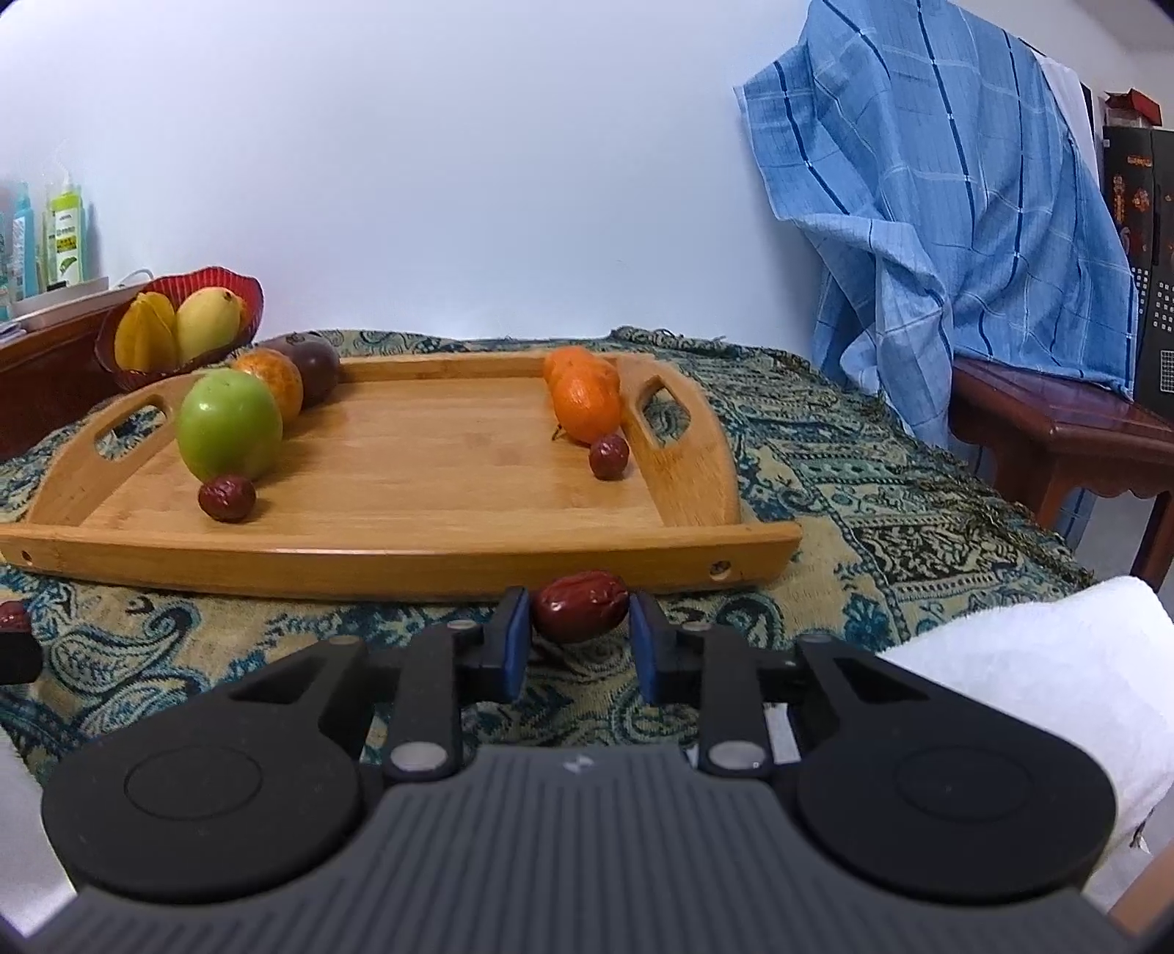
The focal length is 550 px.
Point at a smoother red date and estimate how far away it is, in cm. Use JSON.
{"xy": [579, 605], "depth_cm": 14.3}
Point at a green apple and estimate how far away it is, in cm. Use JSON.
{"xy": [229, 434], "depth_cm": 21.9}
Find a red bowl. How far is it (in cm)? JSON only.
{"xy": [175, 330], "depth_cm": 44.0}
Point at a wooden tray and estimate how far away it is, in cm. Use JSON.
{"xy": [412, 557], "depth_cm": 17.6}
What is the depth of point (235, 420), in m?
0.220
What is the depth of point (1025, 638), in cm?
15.1
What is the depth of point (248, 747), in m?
0.051
